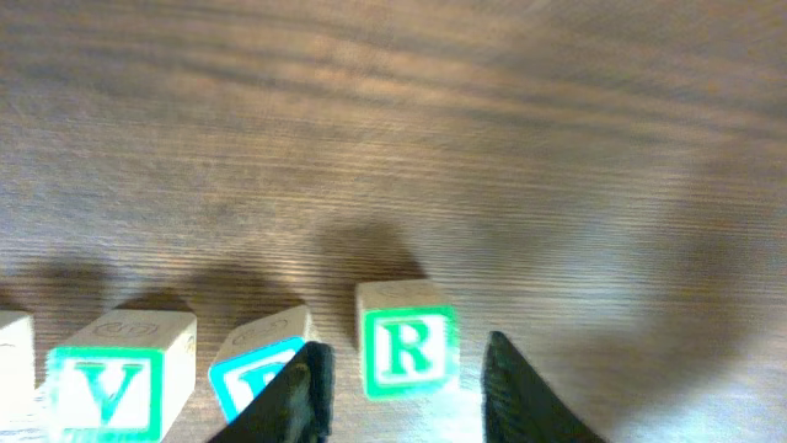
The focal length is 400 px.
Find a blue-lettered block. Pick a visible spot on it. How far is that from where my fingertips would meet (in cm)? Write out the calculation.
Where the fingertips would meet: at (390, 363), depth: about 9.5 cm
Blue-lettered block: at (266, 342), depth: about 12.5 cm
Ahead = object depth - fingertip depth = 12.5 - 9.5 = 3.0 cm
Right of the fingertips: about -3.9 cm
Down from the fingertips: about 0.4 cm
Straight-line distance = sqrt(ahead^2 + right^2 + down^2) = sqrt(3.0^2 + (-3.9)^2 + 0.4^2) = 4.9 cm
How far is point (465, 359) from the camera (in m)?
0.165
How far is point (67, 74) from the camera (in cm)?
13.1
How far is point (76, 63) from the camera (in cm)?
13.2
